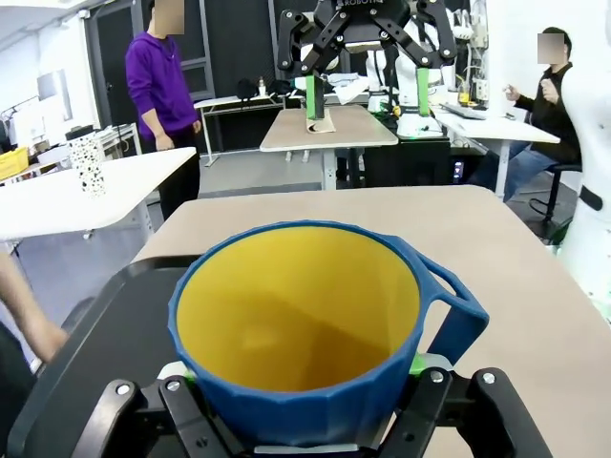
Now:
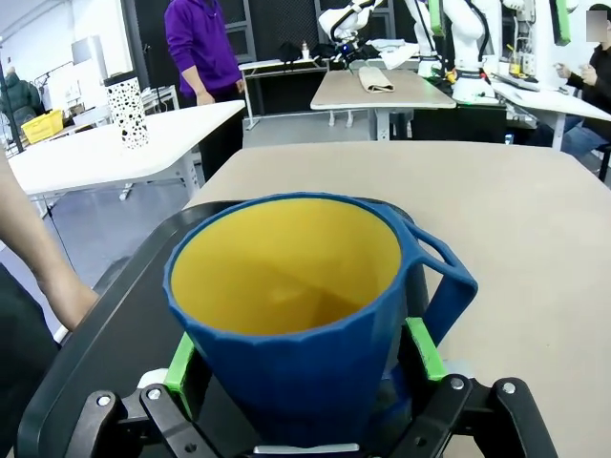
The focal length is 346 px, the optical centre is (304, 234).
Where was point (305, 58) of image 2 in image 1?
[262, 95]
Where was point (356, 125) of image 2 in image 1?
[312, 160]
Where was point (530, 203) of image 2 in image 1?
[431, 244]
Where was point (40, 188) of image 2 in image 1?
[8, 234]
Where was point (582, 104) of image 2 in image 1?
[529, 129]
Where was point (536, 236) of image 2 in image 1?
hidden
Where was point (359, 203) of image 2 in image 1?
moved
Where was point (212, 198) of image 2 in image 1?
[158, 252]
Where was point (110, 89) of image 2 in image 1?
[70, 143]
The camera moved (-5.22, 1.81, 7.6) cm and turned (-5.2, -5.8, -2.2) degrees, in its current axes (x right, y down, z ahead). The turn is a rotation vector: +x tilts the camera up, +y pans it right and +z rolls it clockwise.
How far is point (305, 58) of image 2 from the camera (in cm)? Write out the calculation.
In image 1: (262, 95)
Lens distortion: too large to triangulate
Depth ≈ 342.9 cm
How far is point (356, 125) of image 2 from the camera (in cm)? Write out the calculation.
In image 1: (312, 160)
Lens distortion: small
Corrected for the turn = (312, 160) rotated by (5.2, 5.8, 2.2) degrees = (351, 127)
Disparity in x = 351 - 356 = -5 px, too small to triangulate
Depth ≈ 356.6 cm
